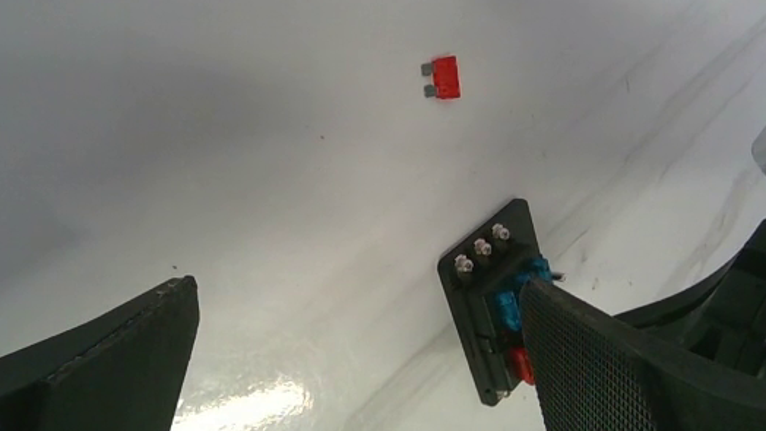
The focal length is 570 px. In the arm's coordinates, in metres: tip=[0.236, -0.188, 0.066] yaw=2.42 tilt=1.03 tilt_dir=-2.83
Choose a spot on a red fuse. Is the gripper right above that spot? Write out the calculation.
Red fuse: at (443, 67)
Spot straight below the gripper: (227, 262)
Error right in the image ≈ 0.103 m
Error up in the image ≈ 0.078 m
Image right, in the arm's axes = (cos(yaw), sin(yaw)) = (cos(2.42), sin(2.42)) = (-0.751, 0.661)
Image up, in the arm's axes = (-sin(yaw), cos(yaw)) = (-0.661, -0.751)
Move = error right × image right + error up × image up = 0.103 × (-0.751, 0.661) + 0.078 × (-0.661, -0.751) = (-0.129, 0.010) m
Goal = tip + move = (0.236, -0.188) + (-0.129, 0.010) = (0.107, -0.178) m
Length of the move = √((-0.129)² + 0.010²) = 0.129 m
Lined up (within 0.02 m)? 0.129 ≥ 0.02, so no
